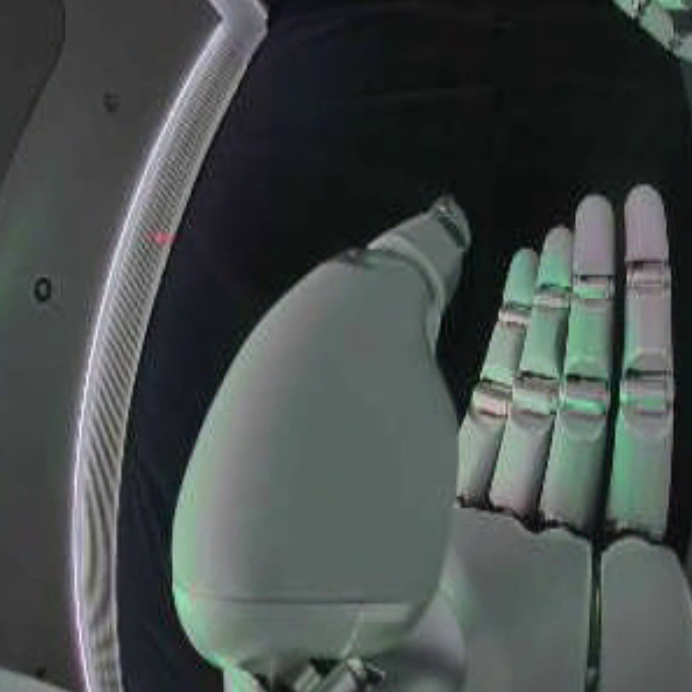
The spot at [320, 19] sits 111.4 centimeters from the camera.
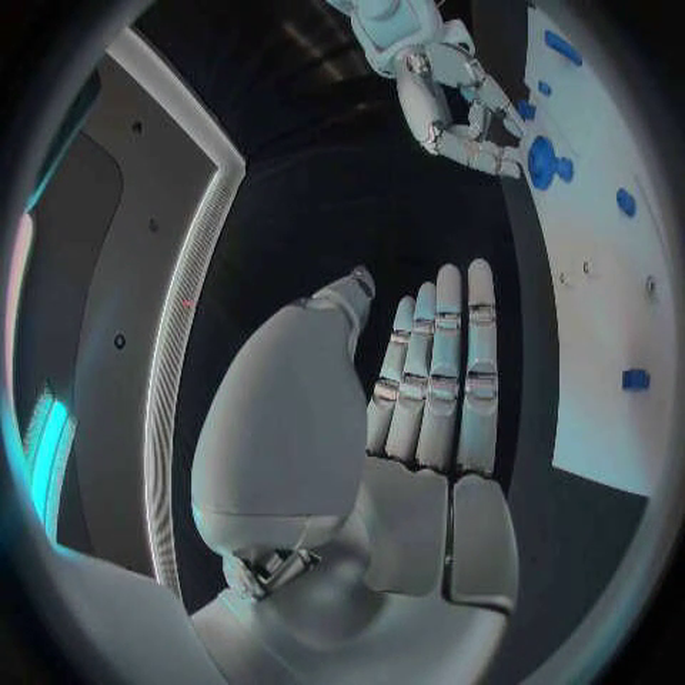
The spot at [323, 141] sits 94.1 centimeters from the camera.
